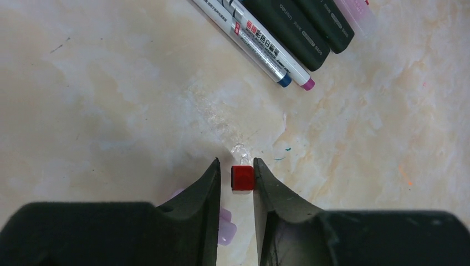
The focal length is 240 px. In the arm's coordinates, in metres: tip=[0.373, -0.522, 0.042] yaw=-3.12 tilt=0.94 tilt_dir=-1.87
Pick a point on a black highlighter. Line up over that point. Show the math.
Black highlighter: pixel (279, 15)
Spot straight below the gripper: (238, 164)
Offset right in the image: about 0.029 m
Offset up in the image: about 0.097 m
Image right, in the arm's axes = (cos(yaw), sin(yaw)) = (cos(-3.12), sin(-3.12)) = (-1.000, -0.022)
Image up, in the arm's axes = (-sin(yaw), cos(yaw)) = (0.022, -1.000)
Move = offset right * image right + offset up * image up = 0.029 * (-1.000, -0.022) + 0.097 * (0.022, -1.000) = (-0.027, -0.098) m
Goal = tip + move = (0.373, -0.522) + (-0.027, -0.098) = (0.346, -0.620) m
Distance to move = sqrt((-0.027)^2 + (-0.098)^2) = 0.102 m
Lined up to begin with (within 0.02 m)? 0.102 >= 0.02, so no
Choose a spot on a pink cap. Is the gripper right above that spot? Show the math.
Pink cap: pixel (307, 86)
Spot straight below the gripper: (238, 164)
Offset right in the image: about 0.059 m
Offset up in the image: about 0.054 m
Image right, in the arm's axes = (cos(yaw), sin(yaw)) = (cos(-3.12), sin(-3.12)) = (-1.000, -0.022)
Image up, in the arm's axes = (-sin(yaw), cos(yaw)) = (0.022, -1.000)
Move = offset right * image right + offset up * image up = 0.059 * (-1.000, -0.022) + 0.054 * (0.022, -1.000) = (-0.058, -0.055) m
Goal = tip + move = (0.373, -0.522) + (-0.058, -0.055) = (0.315, -0.577) m
Distance to move = sqrt((-0.058)^2 + (-0.055)^2) = 0.080 m
Lined up (within 0.02 m)? 0.080 >= 0.02, so no
